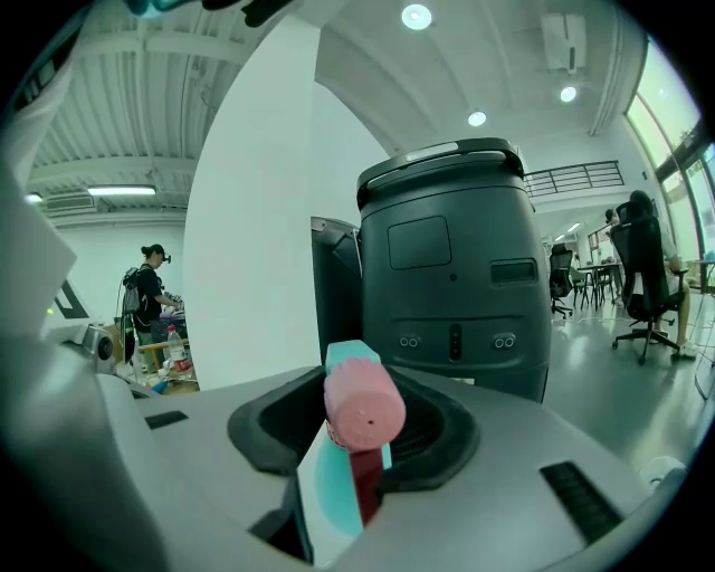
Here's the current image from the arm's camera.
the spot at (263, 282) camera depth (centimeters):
28
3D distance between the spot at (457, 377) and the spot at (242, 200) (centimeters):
59
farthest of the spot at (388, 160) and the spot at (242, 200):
spot at (388, 160)
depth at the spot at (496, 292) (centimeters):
31
